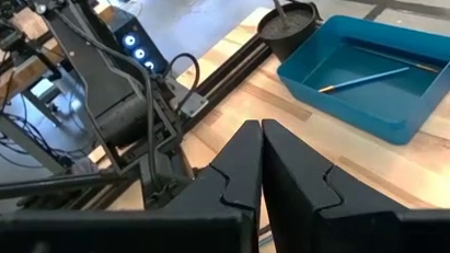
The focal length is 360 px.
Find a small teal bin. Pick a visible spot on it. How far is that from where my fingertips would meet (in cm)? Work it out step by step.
Where the fingertips would meet: pixel (267, 138), depth ≈ 10.9 cm
Small teal bin: pixel (385, 106), depth ≈ 58.0 cm
Forward = object depth - fingertip depth = 58.0 - 10.9 = 47.1 cm
Right of the fingertips ≈ 23.9 cm
Down from the fingertips ≈ 2.9 cm
Distance = √(forward² + right² + down²) = √(47.1² + 23.9² + 2.9²) = 52.9 cm
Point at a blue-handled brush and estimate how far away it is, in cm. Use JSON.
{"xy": [379, 76], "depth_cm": 63.1}
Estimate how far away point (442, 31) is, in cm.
180.5
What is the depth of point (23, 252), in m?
0.03
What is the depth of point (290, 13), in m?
0.74
